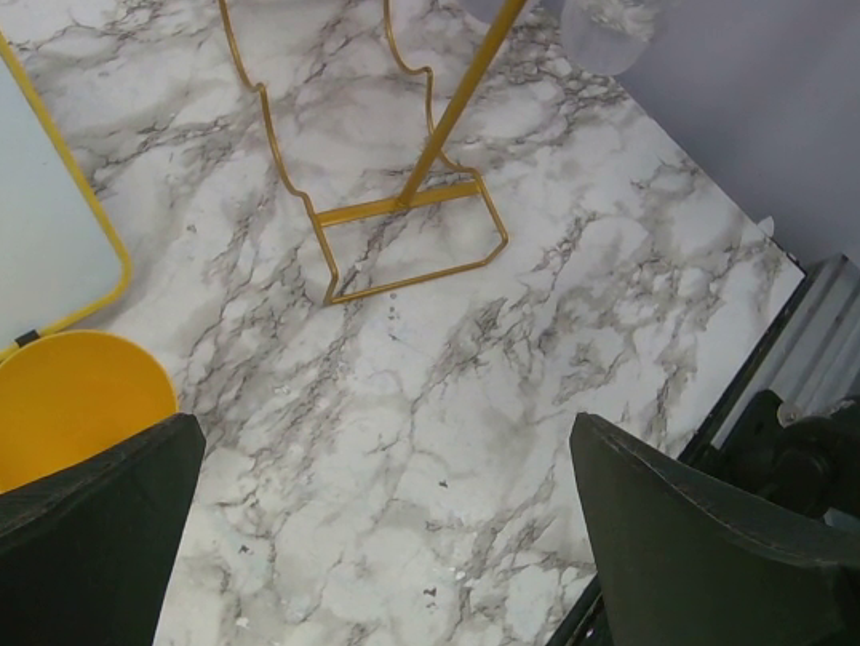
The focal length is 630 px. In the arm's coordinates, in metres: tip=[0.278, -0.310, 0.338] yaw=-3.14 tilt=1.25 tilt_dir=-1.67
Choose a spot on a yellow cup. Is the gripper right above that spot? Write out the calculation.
Yellow cup: at (77, 390)
Spot straight below the gripper: (269, 532)
Offset right in the picture ≈ -0.113 m
Offset up in the picture ≈ 0.059 m
Picture right, in the arm's axes = (cos(yaw), sin(yaw)) = (cos(-3.14), sin(-3.14)) = (-1.000, -0.002)
Picture up, in the arm's axes = (-sin(yaw), cos(yaw)) = (0.002, -1.000)
Move = offset right × picture right + offset up × picture up = -0.113 × (-1.000, -0.002) + 0.059 × (0.002, -1.000) = (0.113, -0.059) m
Target = tip + move = (0.278, -0.310) + (0.113, -0.059) = (0.391, -0.369) m
Length of the move = √(0.113² + (-0.059)²) = 0.127 m
Lined up (within 0.02 m)? 0.127 ≥ 0.02, so no
